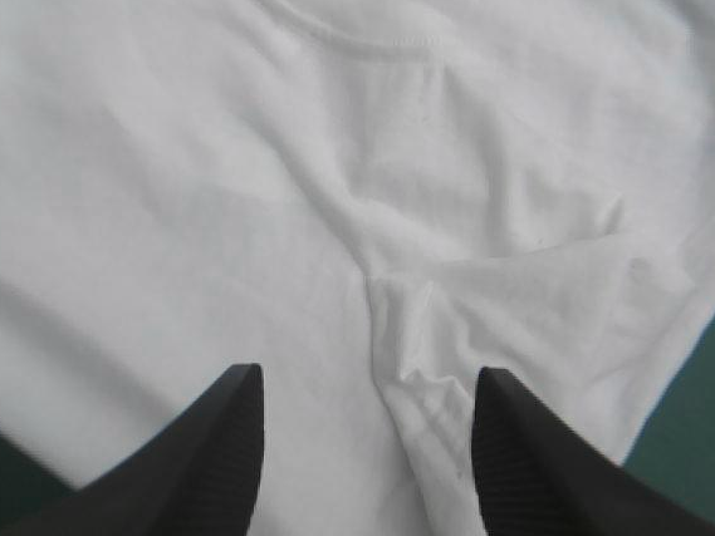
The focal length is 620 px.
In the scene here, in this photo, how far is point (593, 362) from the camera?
0.830 feet

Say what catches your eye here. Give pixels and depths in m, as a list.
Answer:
- T-shirt (339,177): 0.267 m

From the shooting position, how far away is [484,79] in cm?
26.7

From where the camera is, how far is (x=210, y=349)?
0.27 metres

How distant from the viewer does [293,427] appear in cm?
25.9

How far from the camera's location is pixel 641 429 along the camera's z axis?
25.2cm

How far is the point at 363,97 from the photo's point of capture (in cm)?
27.0

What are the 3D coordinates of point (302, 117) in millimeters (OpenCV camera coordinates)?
(-24, -67, 272)

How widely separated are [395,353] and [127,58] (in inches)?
7.06

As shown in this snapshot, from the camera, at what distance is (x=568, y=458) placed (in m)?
0.09

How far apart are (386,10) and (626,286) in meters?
0.16

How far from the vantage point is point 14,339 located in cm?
27.0

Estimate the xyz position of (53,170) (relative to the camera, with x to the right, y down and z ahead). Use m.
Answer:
(-0.135, -0.044, 0.278)

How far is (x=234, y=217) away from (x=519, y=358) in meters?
0.13

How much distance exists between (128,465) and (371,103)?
0.21 meters
